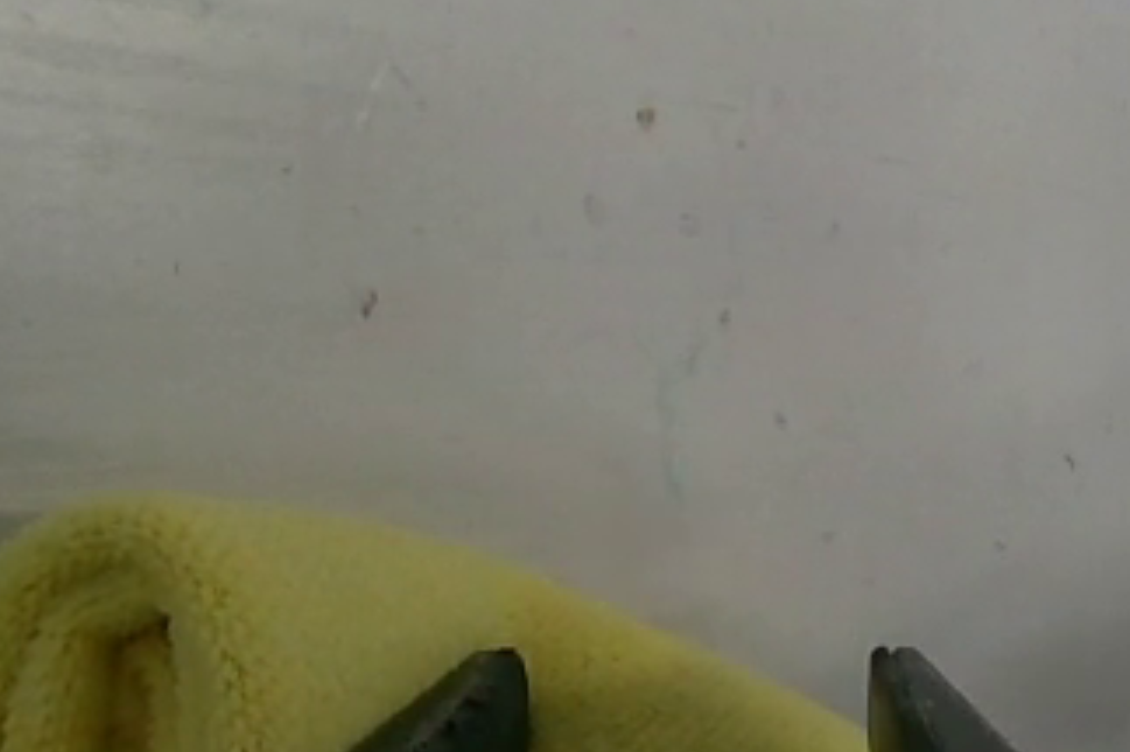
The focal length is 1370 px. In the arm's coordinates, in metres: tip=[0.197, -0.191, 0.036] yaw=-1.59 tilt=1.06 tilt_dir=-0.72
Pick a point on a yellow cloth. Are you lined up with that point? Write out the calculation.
Yellow cloth: pixel (155, 662)
Spot straight below the gripper: (632, 653)
Offset right in the picture ≈ -0.052 m
Offset up in the picture ≈ 0.009 m
Picture right, in the arm's axes = (cos(yaw), sin(yaw)) = (cos(-1.59), sin(-1.59)) = (-0.019, -1.000)
Picture up, in the arm's axes = (-sin(yaw), cos(yaw)) = (1.000, -0.019)
Move = offset right * picture right + offset up * picture up = -0.052 * (-0.019, -1.000) + 0.009 * (1.000, -0.019) = (0.010, 0.052) m
New position = tip + move = (0.197, -0.191) + (0.010, 0.052) = (0.207, -0.139) m
Distance to move = sqrt(0.010^2 + 0.052^2) = 0.053 m
Lined up (within 0.02 m)? 0.053 >= 0.02, so no
